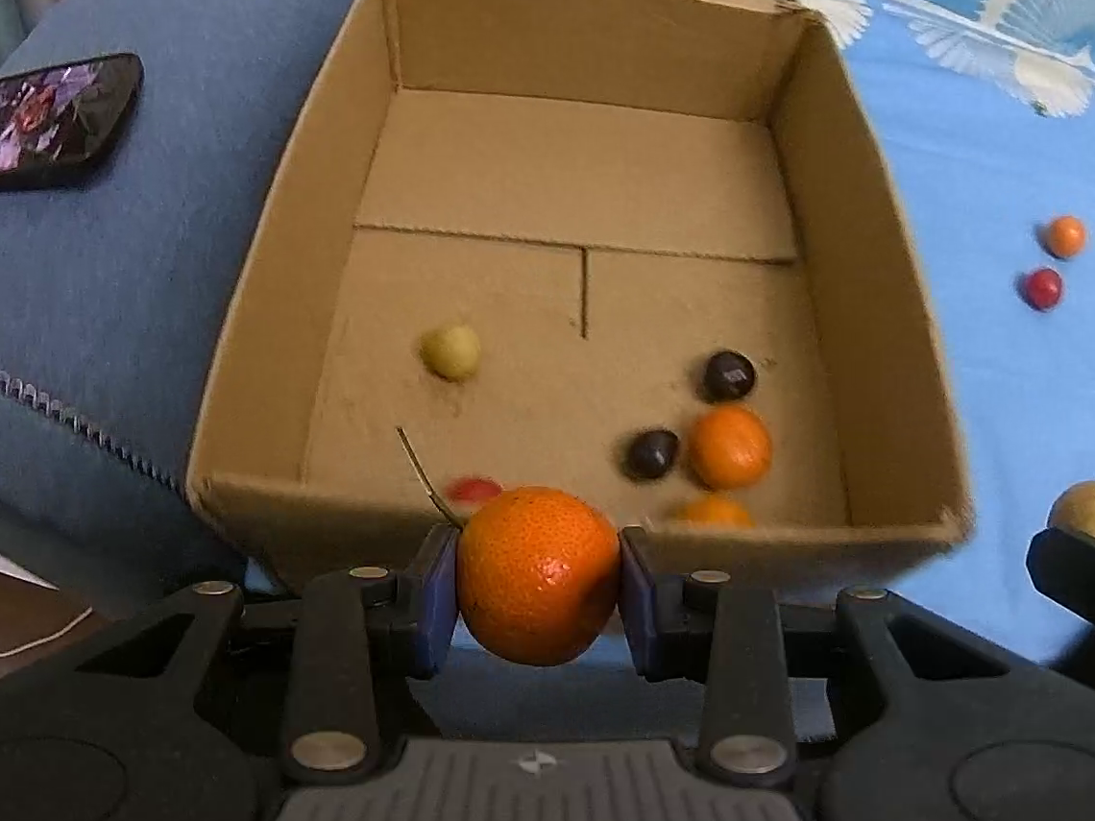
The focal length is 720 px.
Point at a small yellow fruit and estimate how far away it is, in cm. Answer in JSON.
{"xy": [450, 353], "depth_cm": 34.2}
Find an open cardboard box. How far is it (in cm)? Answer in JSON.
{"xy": [881, 181], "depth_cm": 31.5}
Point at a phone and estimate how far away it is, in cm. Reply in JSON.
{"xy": [12, 132], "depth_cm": 23.7}
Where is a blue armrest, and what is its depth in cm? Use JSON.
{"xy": [84, 267], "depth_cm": 23.9}
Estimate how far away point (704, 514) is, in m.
0.295
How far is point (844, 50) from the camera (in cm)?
57.1
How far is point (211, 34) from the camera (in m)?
0.319
